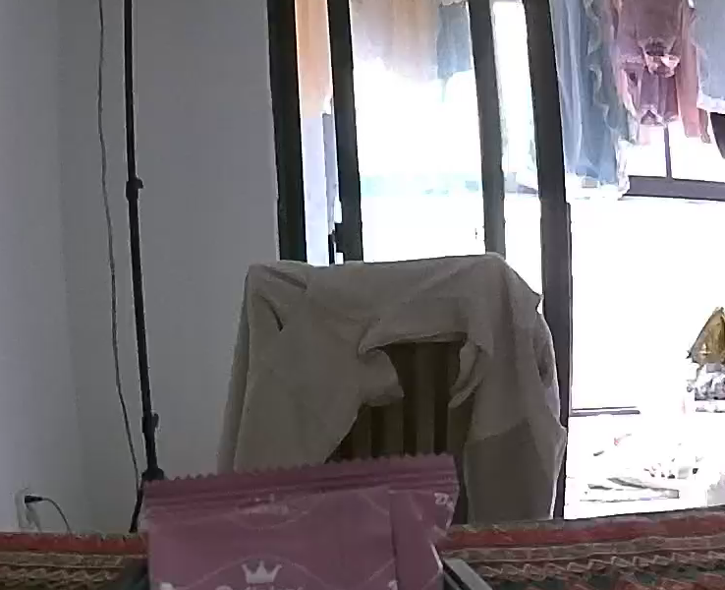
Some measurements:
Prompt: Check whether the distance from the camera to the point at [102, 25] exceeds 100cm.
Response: Yes.

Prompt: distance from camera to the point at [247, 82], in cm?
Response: 192.6cm.

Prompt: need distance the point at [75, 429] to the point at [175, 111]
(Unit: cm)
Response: 89.9cm.

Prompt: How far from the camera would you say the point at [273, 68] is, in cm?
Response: 195.3cm.

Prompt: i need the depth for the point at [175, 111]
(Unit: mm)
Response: 1880mm.

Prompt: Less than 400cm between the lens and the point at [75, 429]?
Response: Yes.

